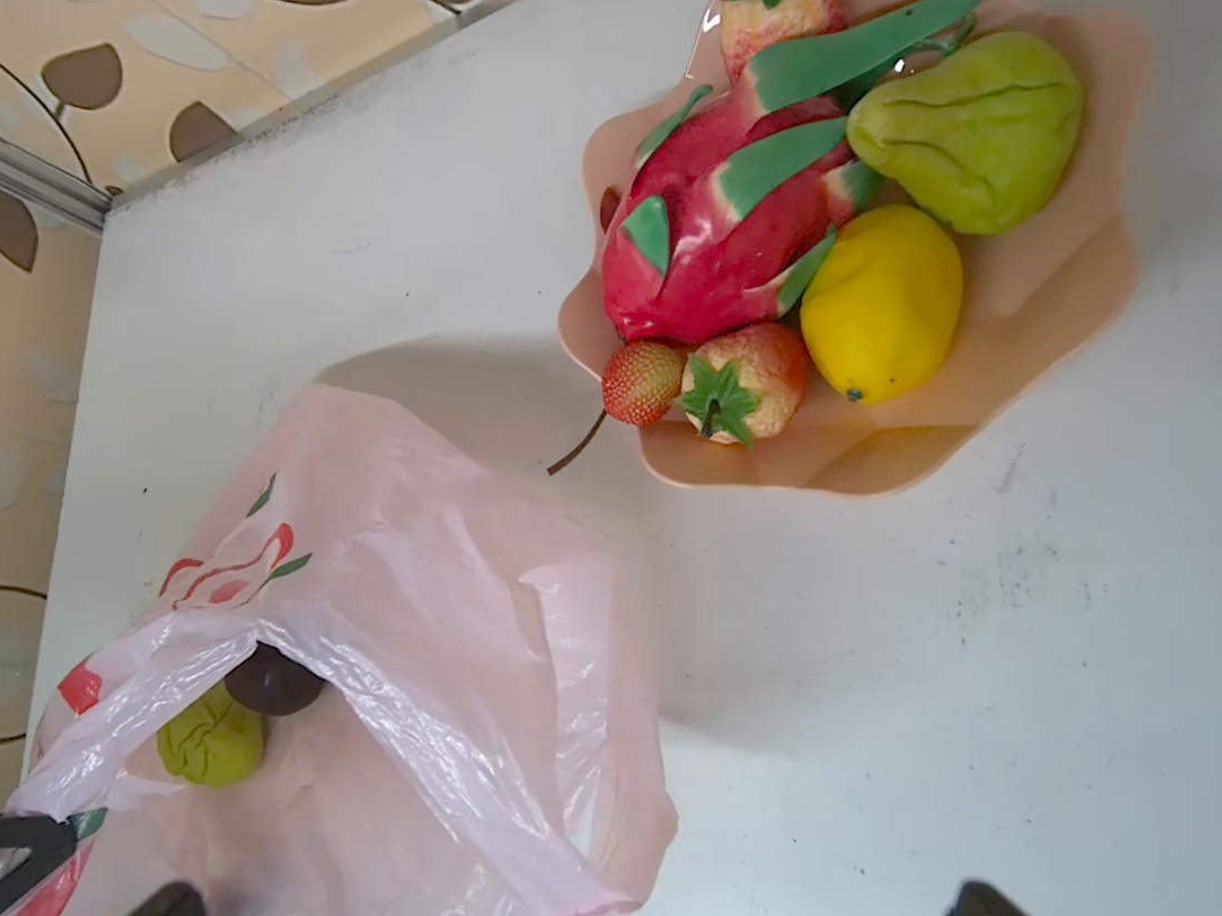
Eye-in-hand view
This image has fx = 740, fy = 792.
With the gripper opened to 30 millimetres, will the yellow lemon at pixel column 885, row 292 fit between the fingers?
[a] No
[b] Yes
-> a
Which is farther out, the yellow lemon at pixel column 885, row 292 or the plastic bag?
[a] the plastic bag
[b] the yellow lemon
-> a
